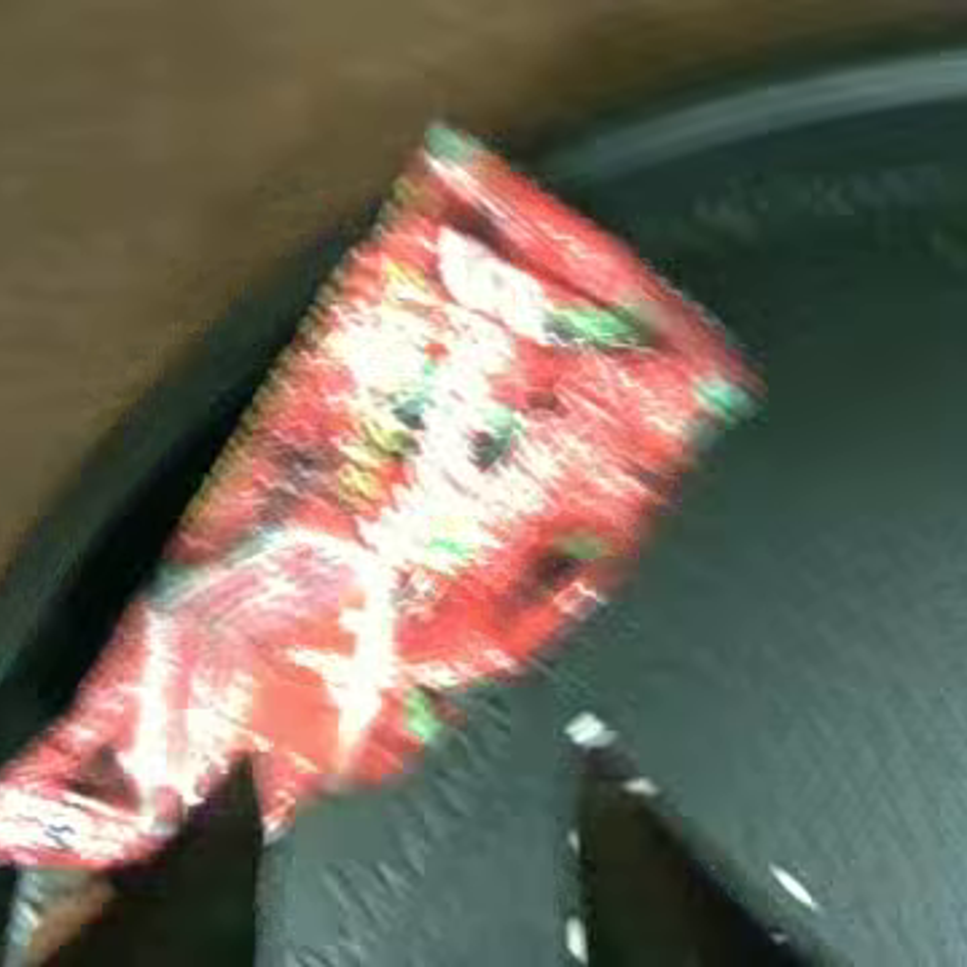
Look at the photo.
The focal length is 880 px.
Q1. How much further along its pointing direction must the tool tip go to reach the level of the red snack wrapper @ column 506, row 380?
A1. 48 millimeters

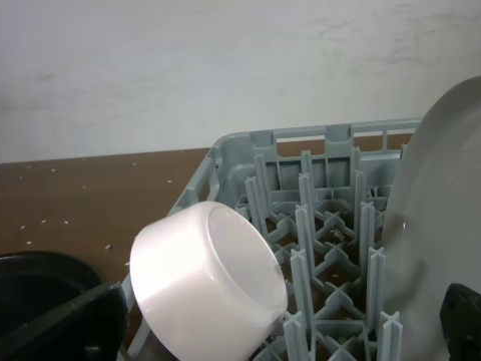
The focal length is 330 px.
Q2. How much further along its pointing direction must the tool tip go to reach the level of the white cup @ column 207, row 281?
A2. 75 millimeters

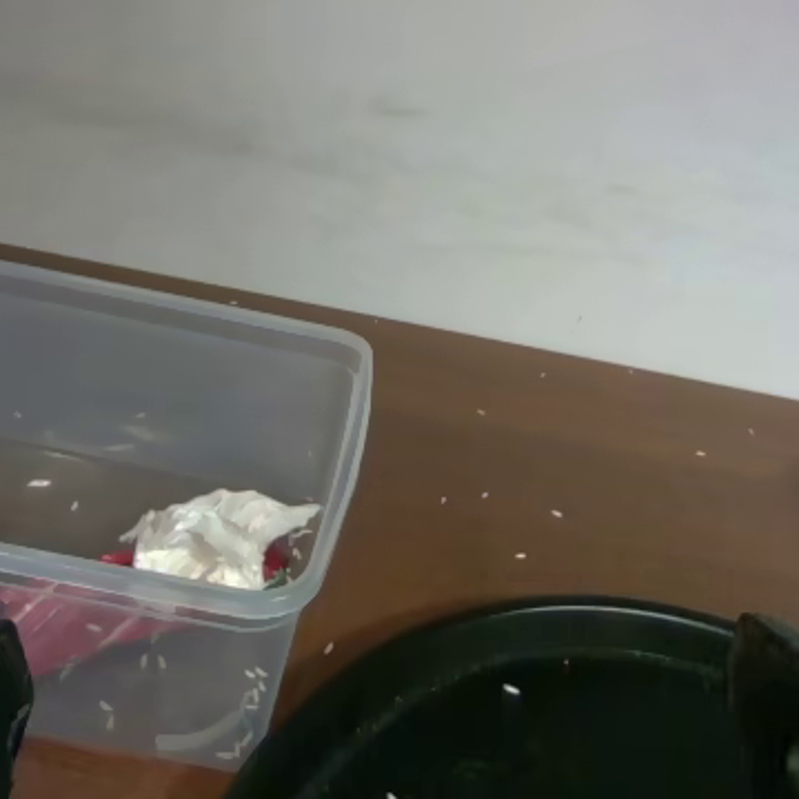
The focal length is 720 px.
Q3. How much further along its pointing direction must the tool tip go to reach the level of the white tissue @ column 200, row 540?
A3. 191 millimeters

